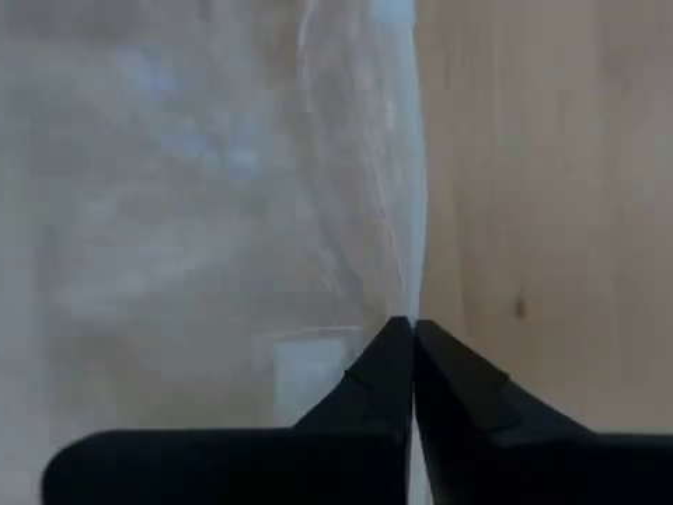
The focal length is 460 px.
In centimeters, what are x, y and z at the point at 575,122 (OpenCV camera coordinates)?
(6.7, -3.6, 12.2)

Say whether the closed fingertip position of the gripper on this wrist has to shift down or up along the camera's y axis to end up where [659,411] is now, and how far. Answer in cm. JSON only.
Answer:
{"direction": "down", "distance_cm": 2.6}

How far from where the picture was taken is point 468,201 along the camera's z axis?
0.415 ft

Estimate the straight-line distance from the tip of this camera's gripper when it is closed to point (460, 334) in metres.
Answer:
0.026

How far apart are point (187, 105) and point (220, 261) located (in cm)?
4.7

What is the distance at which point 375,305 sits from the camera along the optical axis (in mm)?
131

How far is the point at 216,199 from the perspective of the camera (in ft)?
0.446

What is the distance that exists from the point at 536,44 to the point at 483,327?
81mm

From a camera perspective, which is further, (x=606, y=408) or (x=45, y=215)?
(x=45, y=215)

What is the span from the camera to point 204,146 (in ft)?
0.447

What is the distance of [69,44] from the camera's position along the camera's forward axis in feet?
0.463

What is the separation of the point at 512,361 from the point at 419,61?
0.089m

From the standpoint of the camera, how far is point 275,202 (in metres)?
0.134

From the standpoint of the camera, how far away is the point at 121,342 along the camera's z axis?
5.54 inches

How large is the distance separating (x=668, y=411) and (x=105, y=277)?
6.61 inches

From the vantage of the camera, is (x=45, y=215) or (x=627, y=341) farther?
(x=45, y=215)

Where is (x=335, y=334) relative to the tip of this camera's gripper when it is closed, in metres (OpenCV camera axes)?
(-0.018, 0.005, 0.024)

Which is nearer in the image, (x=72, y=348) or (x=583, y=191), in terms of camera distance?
(x=583, y=191)

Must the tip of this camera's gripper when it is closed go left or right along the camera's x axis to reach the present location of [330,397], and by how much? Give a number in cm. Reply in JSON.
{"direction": "left", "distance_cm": 1.9}

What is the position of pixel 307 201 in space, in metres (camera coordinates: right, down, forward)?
(-0.008, -0.015, 0.133)

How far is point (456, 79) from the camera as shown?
126 millimetres

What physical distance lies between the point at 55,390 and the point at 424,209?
0.124 metres

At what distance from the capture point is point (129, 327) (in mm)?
140

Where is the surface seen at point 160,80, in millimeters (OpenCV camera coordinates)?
(-52, -51, 138)

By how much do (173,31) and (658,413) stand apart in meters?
0.178
